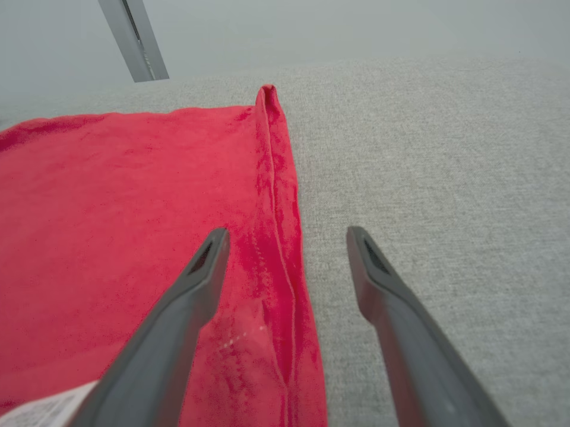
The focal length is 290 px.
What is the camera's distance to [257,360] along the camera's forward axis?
0.10m

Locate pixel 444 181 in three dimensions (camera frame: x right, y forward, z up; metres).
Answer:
(0.087, 0.161, 0.017)

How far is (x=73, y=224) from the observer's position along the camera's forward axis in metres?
0.15

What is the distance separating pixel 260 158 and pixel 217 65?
1.717ft

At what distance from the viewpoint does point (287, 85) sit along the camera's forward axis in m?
0.26

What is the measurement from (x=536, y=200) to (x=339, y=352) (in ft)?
0.42

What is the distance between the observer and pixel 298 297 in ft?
0.39

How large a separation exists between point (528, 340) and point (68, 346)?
0.17 metres

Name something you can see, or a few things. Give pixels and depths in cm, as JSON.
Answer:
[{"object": "red hem", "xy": [276, 196], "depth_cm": 15.5}]

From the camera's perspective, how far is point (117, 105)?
0.838ft

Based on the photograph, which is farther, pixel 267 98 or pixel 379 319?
pixel 267 98

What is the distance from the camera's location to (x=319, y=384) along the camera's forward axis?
0.323ft

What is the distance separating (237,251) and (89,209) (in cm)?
9.4

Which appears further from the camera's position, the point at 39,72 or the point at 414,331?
the point at 39,72

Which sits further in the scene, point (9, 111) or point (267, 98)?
point (9, 111)

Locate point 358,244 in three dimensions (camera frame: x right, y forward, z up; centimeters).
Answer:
(2.4, 9.5, -1.0)

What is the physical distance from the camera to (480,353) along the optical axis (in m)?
0.10

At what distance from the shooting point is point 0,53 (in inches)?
21.98
